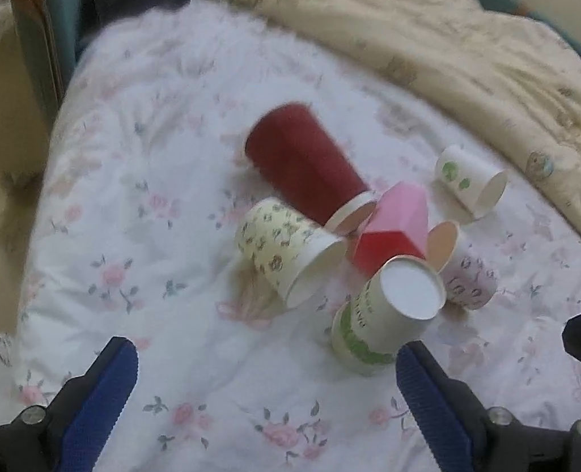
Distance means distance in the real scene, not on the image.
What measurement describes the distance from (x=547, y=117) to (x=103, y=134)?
78.7 cm

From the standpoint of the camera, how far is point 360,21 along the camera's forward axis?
56.5 cm

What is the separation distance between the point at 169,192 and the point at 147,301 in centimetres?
11.8

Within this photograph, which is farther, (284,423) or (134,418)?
(284,423)

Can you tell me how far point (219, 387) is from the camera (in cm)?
23.0

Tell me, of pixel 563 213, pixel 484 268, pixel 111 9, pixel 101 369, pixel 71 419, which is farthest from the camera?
pixel 111 9

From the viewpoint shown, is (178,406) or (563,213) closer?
(178,406)

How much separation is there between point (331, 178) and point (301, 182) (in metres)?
0.028

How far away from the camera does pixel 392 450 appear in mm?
220

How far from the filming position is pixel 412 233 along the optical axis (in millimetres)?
285

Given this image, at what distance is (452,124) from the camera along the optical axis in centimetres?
51.0

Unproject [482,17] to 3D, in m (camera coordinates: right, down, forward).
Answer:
(0.578, -0.646, 0.770)

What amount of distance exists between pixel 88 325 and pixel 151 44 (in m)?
0.488

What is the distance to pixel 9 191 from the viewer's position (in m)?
0.833

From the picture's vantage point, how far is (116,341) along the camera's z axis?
0.101 metres

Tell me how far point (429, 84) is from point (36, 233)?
0.597m

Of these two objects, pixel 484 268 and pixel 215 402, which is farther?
pixel 484 268

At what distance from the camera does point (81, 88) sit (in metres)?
0.391

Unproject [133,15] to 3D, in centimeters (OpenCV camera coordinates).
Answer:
(-31.7, -46.8, 56.9)

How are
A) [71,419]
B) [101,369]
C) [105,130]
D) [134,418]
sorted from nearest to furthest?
[71,419] → [101,369] → [134,418] → [105,130]

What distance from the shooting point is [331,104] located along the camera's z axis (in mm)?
497

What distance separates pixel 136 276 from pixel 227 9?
0.700 metres

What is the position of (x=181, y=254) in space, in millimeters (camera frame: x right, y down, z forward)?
(-95, 16, 294)
